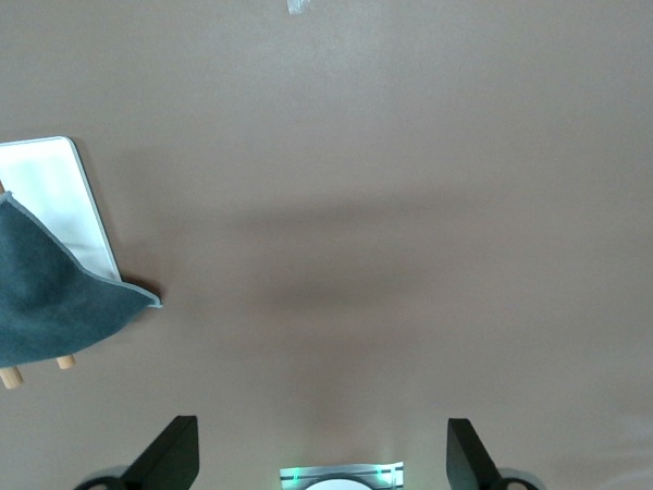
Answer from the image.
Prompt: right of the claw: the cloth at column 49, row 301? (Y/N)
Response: N

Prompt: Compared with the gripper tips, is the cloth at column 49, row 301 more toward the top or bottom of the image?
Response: top

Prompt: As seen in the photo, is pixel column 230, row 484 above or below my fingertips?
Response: below

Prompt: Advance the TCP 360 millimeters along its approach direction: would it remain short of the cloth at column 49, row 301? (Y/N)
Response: N

